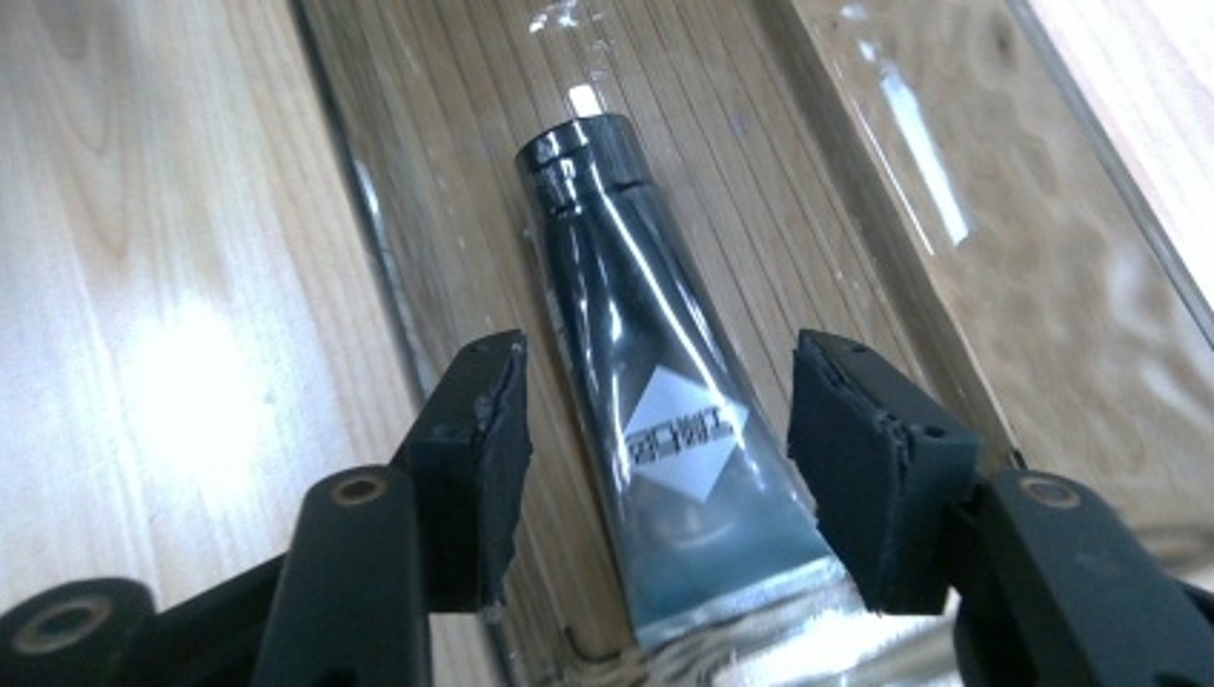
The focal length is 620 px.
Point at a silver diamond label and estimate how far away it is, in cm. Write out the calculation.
Pixel: (685, 427)
Endpoints: (634, 410), (728, 458)
Span in the image = sqrt((728 - 634)^2 + (458 - 410)^2) = 106 px
Actual span: about 2.8 cm
Distance = focal length * actual span / span in the image = 620 * 2.8 / 106 = 16.4 cm
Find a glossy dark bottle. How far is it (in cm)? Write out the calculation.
Pixel: (720, 542)
Endpoints: (557, 126), (739, 611)
Span in the image = sqrt((739 - 557)^2 + (611 - 126)^2) = 518 px
Actual span: about 14.4 cm
Distance = focal length * actual span / span in the image = 620 * 14.4 / 518 = 17.2 cm
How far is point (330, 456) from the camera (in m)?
0.192
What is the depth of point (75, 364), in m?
0.198
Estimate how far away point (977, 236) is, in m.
0.175
